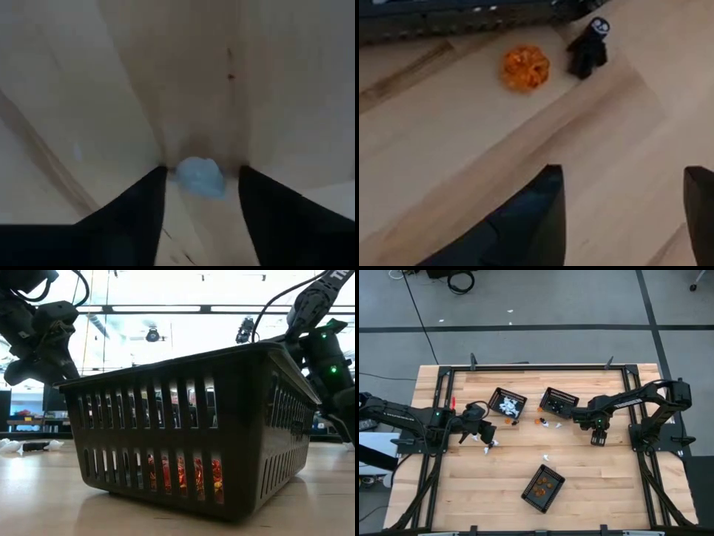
The point at (x=452, y=89) is how far from the point at (x=440, y=126)? Measure in centimeters.
1.9
What's the range from the camera to the point at (x=452, y=89)? Measure in centimeters.
20.8
Compute the depth of the point at (x=587, y=98) in camera coordinates. Measure in centimeters.
22.5
how far apart the point at (x=526, y=126) and the point at (x=654, y=202)
Measure in centimeters.
7.8
Range to the point at (x=440, y=126)? Measure in centimeters.
20.2
Please tell me the depth of the point at (x=654, y=202) as seen from the camera. Measure in centimeters.
22.0
Find the distance between the point at (x=476, y=206) and the point at (x=587, y=98). Measure in centimeters.
7.9
